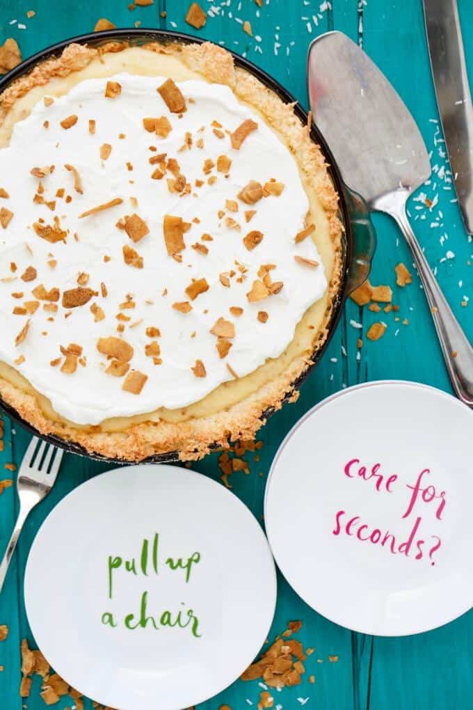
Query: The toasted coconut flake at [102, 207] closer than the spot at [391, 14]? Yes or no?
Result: yes
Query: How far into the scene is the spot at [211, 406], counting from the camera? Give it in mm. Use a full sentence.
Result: The spot at [211, 406] lies at roughly 795 millimeters from the camera.
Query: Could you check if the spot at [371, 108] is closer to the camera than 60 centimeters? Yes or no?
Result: no
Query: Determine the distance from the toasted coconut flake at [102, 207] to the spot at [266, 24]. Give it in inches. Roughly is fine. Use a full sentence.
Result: The 3D distance between the toasted coconut flake at [102, 207] and the spot at [266, 24] comes to 9 inches.
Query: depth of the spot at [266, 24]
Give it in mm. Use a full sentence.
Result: The spot at [266, 24] lies at roughly 897 millimeters from the camera.
